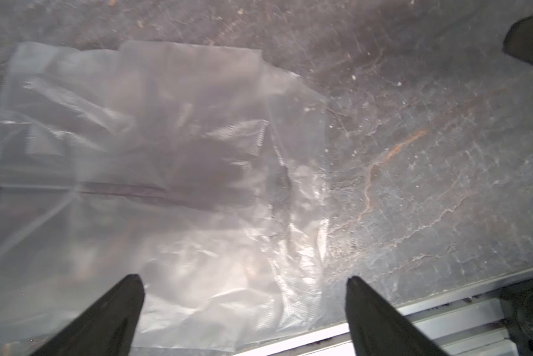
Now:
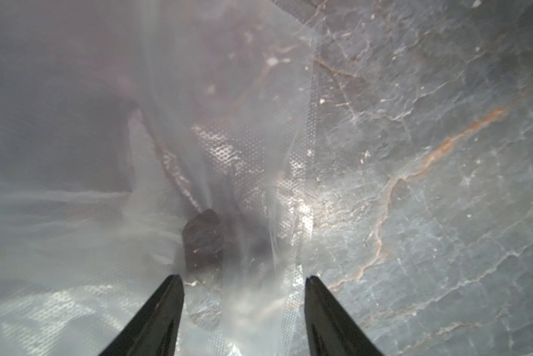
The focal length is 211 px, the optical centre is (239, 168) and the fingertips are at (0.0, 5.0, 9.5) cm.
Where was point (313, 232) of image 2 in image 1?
[331, 191]
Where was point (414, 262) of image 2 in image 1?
[390, 212]
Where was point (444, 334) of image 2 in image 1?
[416, 261]
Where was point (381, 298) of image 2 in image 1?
[373, 233]
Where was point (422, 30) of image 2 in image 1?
[375, 95]
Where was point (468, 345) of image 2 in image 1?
[434, 270]
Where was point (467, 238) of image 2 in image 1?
[418, 199]
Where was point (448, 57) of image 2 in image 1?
[390, 106]
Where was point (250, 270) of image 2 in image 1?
[299, 210]
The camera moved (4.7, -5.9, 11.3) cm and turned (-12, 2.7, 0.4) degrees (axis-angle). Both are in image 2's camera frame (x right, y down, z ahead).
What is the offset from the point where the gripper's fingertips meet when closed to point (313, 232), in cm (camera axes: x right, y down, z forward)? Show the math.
In image 1: (331, 191)
Lens distortion: small
With the camera's turn undone = (331, 191) rotated by (12, -2.7, -0.4) degrees = (319, 146)
Disparity in y = 146 - 232 = -86 px
Pixels from centre = 146 - 168 = -22 px
Depth = (focal length * move down - pixels from centre * move ahead) / disparity = (211 * (-5.9) - (-22) * 11.3) / (-86) = (-1244.9 - (-248.6)) / (-86) = -996.3 / (-86) = 11.6 cm
Right of the camera ≈ 4.0 cm
Down from the camera ≈ 3.2 cm
Offset = (right, down, depth) - fingertips = (4.0, 3.2, 11.6) - (0.0, 5.0, 9.5) = (4.0, -1.8, 2.1) cm
Would closing now pinch that exact spot? no
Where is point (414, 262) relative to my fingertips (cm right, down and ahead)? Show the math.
In image 1: (390, 212)
Lens distortion: small
With the camera's turn undone = (390, 212) rotated by (12, -2.7, -0.4) degrees = (373, 166)
Disparity in y = 166 - 262 = -96 px
Pixels from centre = 166 - 168 = -2 px
Depth = (focal length * move down - pixels from centre * move ahead) / disparity = (211 * (-5.9) - (-2) * 11.3) / (-96) = (-1244.9 - (-22.6)) / (-96) = -1222.3 / (-96) = 12.7 cm
Right of the camera ≈ 10.5 cm
Down from the camera ≈ 5.3 cm
Offset = (right, down, depth) - fingertips = (10.5, 5.3, 12.7) - (0.0, 5.0, 9.5) = (10.5, 0.3, 3.2) cm
Would closing now pinch that exact spot? no
